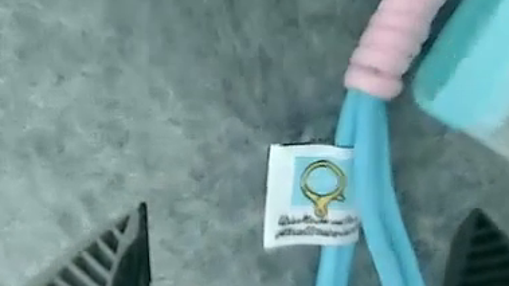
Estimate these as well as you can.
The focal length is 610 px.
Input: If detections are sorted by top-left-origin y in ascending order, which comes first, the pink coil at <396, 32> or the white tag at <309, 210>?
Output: the pink coil
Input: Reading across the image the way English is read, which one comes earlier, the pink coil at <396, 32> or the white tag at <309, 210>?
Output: the white tag
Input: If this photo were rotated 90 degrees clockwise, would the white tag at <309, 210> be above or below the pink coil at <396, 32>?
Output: above
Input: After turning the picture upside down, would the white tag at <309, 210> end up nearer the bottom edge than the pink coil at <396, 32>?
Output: no
